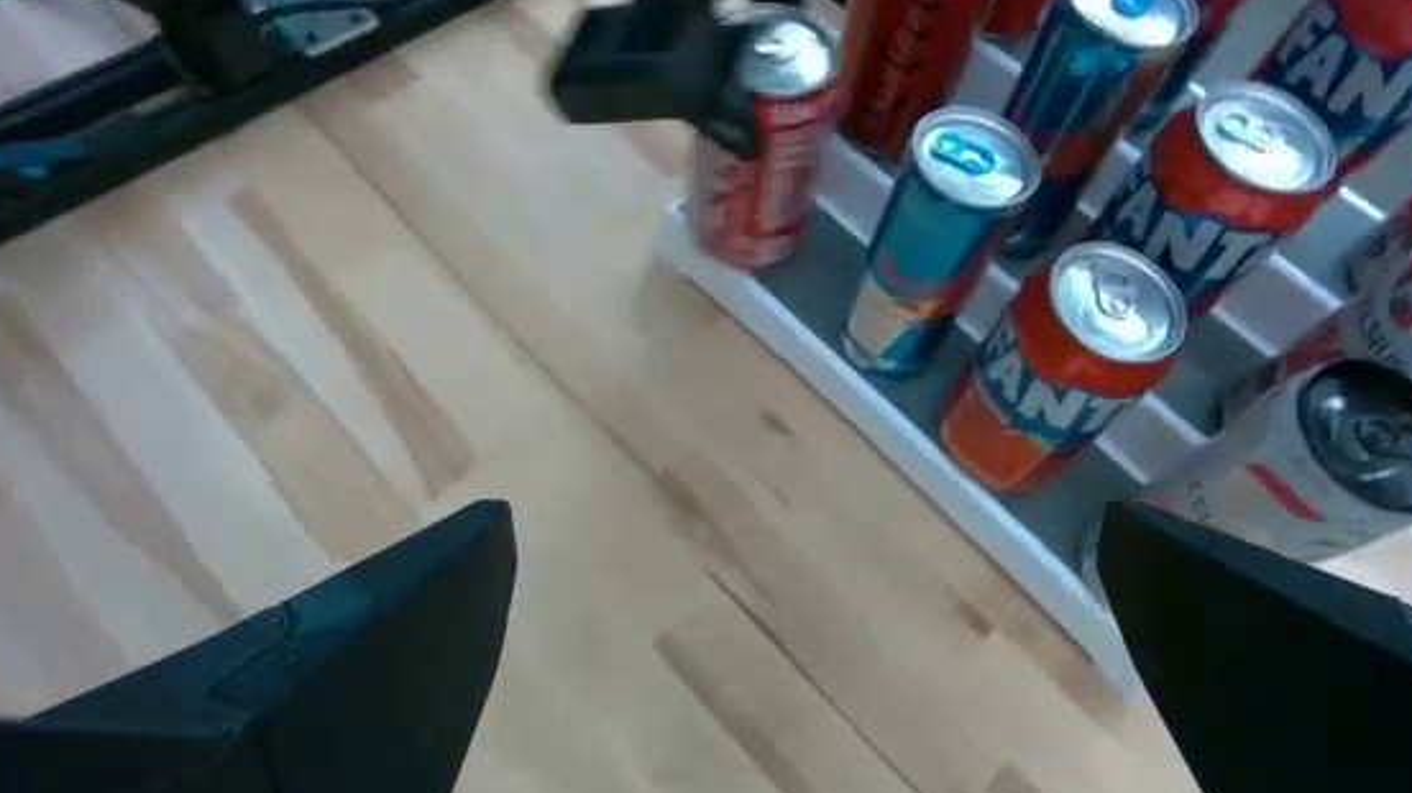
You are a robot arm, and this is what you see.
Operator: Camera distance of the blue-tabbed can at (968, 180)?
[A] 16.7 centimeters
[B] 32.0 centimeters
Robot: B
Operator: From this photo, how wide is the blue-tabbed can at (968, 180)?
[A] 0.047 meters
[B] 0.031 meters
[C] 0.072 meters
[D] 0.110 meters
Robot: A
